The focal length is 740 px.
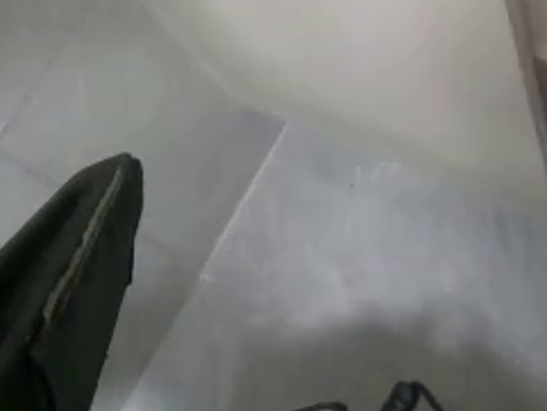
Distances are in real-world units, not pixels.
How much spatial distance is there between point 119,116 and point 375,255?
1.196 feet

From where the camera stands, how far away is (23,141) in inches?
28.30

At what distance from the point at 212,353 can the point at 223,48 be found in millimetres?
428

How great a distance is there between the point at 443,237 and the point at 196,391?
382 millimetres

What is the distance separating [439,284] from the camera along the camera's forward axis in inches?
35.50

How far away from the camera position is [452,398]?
2.763 feet

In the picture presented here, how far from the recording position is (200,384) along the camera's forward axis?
1.00 meters

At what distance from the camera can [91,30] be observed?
735 millimetres

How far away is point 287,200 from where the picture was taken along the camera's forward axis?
103.2 cm

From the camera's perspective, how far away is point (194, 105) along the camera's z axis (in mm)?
886

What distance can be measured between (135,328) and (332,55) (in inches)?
20.31

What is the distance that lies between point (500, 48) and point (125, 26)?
0.44 metres

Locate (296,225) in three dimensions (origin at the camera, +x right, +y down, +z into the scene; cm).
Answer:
(3.3, 2.8, 101.8)

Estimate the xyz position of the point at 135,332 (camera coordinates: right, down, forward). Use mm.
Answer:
(-175, 164, 995)

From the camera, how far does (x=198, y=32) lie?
771 mm

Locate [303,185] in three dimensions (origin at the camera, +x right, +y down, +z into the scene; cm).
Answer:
(4.2, -2.7, 102.9)

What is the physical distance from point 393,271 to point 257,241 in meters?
0.20

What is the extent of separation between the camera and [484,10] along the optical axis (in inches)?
16.08

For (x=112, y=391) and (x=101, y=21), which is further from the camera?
(x=112, y=391)
